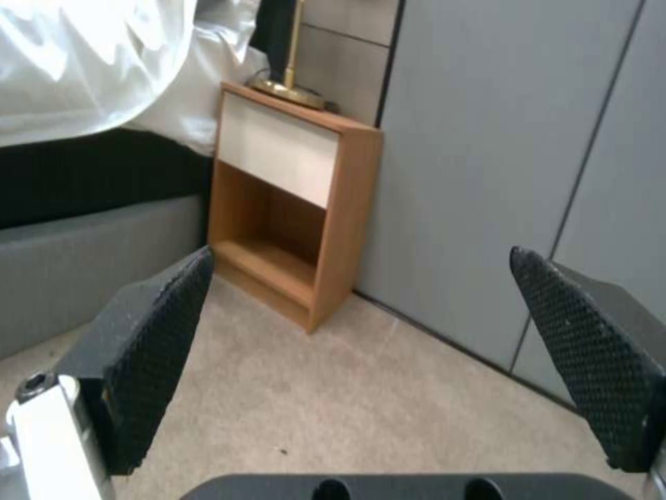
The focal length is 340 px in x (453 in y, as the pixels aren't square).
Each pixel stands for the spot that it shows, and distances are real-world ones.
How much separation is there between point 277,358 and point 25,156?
55.7cm

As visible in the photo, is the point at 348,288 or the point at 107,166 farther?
the point at 348,288

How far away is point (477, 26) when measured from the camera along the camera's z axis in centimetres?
96.8

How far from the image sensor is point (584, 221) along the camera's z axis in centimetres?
93.7

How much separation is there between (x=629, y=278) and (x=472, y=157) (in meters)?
0.48

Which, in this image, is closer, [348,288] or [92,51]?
[92,51]

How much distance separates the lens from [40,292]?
640 mm

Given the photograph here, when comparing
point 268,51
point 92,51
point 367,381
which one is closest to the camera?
point 92,51

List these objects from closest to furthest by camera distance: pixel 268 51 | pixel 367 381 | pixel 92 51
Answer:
pixel 92 51 < pixel 367 381 < pixel 268 51

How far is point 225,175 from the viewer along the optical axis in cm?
103.6

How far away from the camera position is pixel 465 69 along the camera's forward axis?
3.266ft

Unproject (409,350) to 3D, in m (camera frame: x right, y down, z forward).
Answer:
(0.234, 0.231, 1.041)

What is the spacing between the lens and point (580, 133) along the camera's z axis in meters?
0.91

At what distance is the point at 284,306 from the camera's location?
0.99 m

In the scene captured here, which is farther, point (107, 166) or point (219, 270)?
point (219, 270)

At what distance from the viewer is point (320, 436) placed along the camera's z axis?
66.6 centimetres

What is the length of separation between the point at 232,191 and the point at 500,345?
0.93 metres

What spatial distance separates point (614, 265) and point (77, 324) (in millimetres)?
1343

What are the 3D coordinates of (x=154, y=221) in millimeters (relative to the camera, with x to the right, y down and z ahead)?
(-449, -55, 853)

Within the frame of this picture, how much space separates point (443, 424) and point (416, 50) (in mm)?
805

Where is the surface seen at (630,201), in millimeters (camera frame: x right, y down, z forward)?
(790, -96, 894)

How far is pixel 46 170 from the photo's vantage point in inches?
23.93

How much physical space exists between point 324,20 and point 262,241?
599mm
